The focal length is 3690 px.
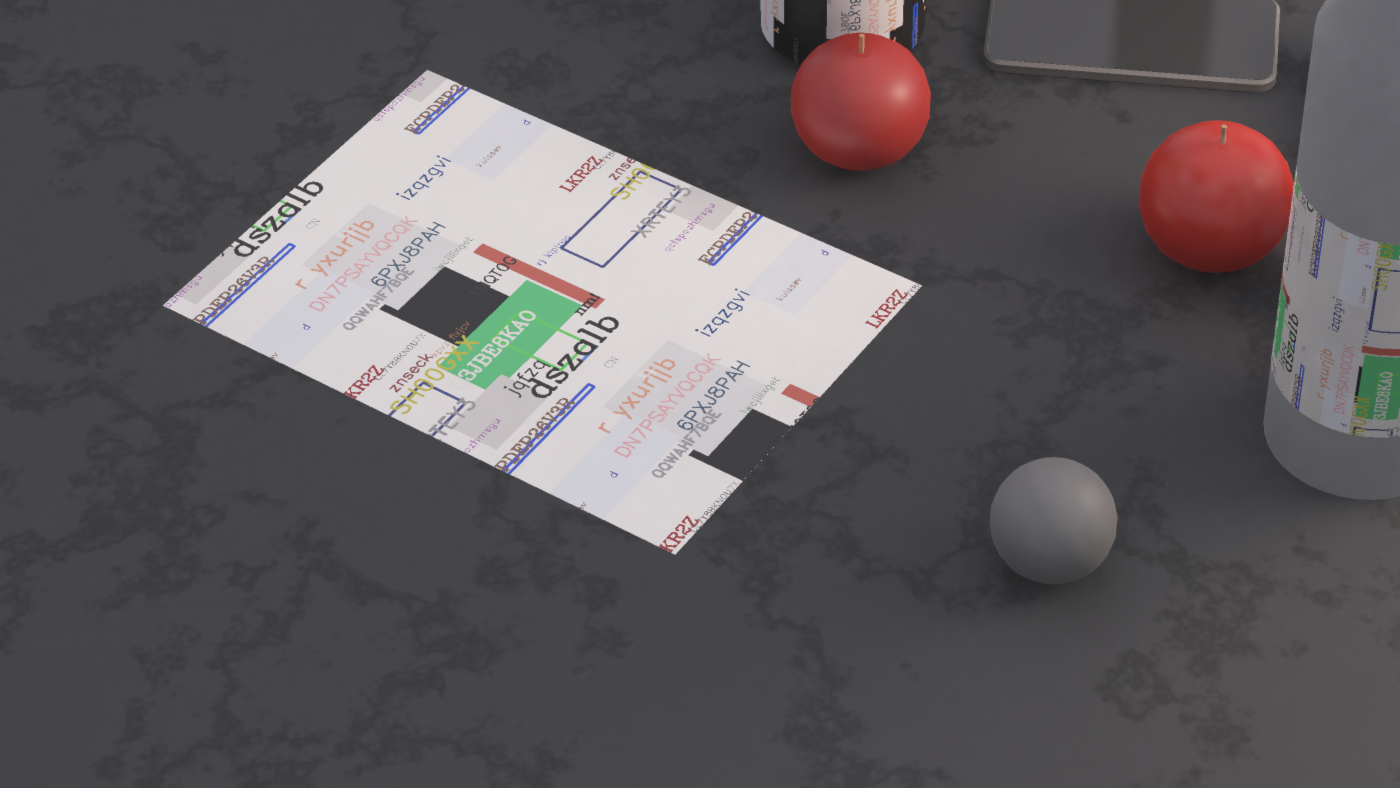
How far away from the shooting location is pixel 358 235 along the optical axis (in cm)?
180.0

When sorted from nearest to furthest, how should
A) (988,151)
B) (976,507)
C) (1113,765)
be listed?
(1113,765) < (976,507) < (988,151)

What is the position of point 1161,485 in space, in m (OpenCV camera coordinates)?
(0.209, 0.041, 1.672)

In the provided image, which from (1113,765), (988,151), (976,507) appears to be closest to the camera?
(1113,765)

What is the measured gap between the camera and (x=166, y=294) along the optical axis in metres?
1.773

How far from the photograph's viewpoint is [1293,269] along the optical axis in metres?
1.609

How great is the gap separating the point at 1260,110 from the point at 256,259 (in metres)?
0.508

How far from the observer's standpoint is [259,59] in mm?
1898

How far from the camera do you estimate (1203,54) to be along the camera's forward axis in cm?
187.6

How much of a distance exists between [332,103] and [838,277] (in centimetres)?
28.7

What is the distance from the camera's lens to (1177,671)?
1.592 meters

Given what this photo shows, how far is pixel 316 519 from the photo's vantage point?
1665mm

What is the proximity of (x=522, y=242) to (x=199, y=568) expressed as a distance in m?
0.253

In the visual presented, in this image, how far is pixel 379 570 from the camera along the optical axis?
1642 mm

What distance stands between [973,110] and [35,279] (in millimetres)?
474

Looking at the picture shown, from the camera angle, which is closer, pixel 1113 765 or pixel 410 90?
pixel 1113 765

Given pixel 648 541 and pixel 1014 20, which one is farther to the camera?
pixel 1014 20

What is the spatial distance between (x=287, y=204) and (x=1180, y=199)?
1.435 ft

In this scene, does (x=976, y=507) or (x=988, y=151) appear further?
(x=988, y=151)

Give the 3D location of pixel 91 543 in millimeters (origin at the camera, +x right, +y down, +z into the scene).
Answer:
(-273, 67, 1656)

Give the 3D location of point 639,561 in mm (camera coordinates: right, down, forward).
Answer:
(-27, 75, 1643)

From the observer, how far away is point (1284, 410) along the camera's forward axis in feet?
5.443

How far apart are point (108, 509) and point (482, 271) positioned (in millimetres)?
226
